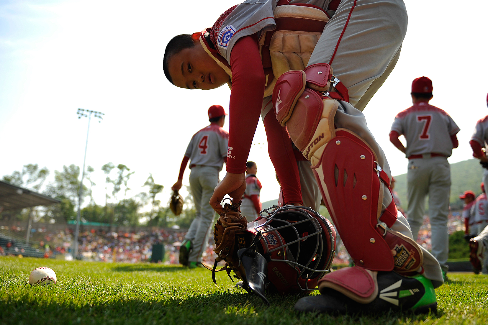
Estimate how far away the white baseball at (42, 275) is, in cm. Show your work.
Edge pixels: (28, 277), (56, 277)
Real span: about 17.1 cm
Span in the image = 56 - 28 = 28 px
Focal length: about 320 px
Distance = focal length * real span / span in the image = 320 * 17.1 / 28 = 195.4 cm
